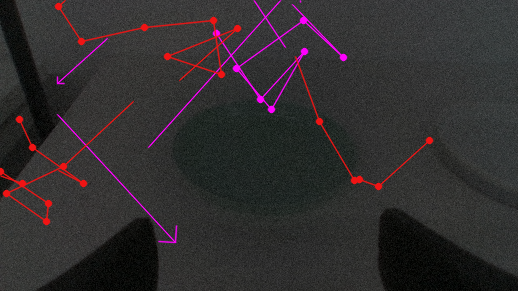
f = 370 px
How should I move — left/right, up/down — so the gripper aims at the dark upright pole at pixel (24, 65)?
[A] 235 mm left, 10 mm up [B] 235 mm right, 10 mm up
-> [A] 235 mm left, 10 mm up
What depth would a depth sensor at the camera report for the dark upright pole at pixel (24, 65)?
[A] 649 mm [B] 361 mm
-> [B] 361 mm
